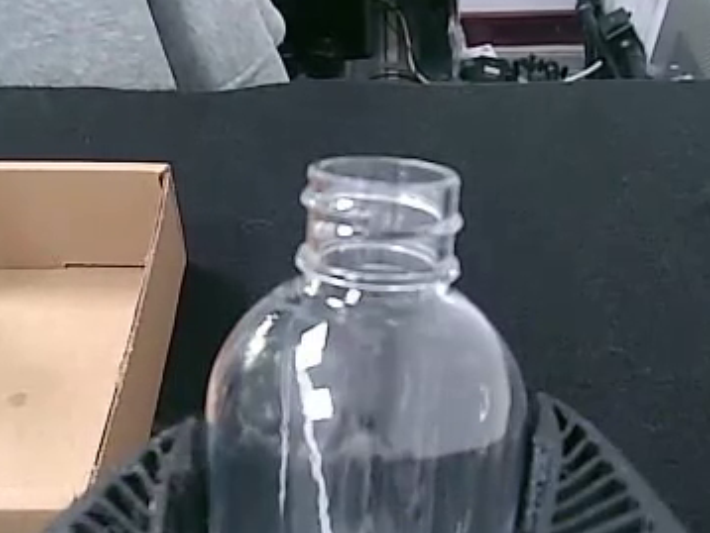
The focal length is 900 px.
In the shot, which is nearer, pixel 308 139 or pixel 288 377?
pixel 288 377

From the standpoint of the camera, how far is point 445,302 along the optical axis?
12.0 cm

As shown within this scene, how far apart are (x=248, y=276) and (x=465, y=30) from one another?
1.38 meters

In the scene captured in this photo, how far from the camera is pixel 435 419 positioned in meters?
0.11

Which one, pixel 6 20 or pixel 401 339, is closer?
pixel 401 339

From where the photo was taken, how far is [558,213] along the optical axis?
15.36 inches

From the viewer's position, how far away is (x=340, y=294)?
0.384ft

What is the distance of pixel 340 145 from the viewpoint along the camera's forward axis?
1.402ft

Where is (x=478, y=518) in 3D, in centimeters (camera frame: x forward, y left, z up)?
(11.7, -1.6, -3.3)

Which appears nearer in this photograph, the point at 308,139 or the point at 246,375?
the point at 246,375

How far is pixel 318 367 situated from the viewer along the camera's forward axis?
0.373 ft

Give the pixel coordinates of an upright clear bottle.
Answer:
[357, 425]

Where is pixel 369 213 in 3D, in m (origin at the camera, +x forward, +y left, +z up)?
(0.115, -0.002, 0.007)

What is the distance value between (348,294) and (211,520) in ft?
0.12

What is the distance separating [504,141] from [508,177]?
0.03m

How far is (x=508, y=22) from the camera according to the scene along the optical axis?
5.410ft

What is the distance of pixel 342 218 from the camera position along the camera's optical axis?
0.381 feet

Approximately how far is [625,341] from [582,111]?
0.488 feet
